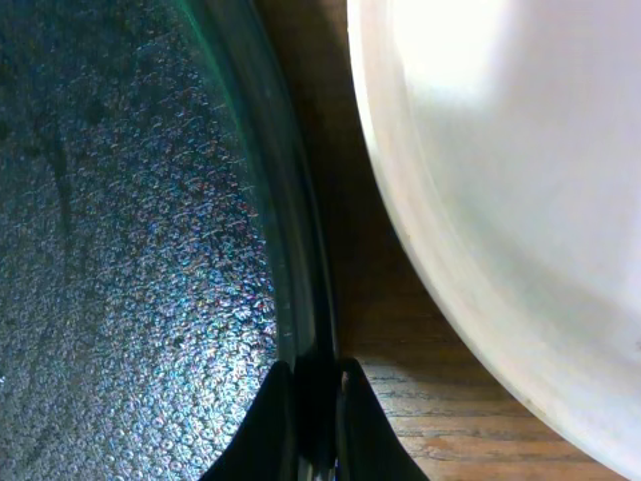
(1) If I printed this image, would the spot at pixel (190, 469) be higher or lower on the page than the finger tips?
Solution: The spot at pixel (190, 469) is lower in the image.
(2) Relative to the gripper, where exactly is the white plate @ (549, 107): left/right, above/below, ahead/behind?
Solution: 50mm to the right, 59mm up and 21mm forward from the fingertips.
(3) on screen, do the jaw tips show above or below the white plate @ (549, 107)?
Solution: In the photo, the jaw tips are below the white plate @ (549, 107).
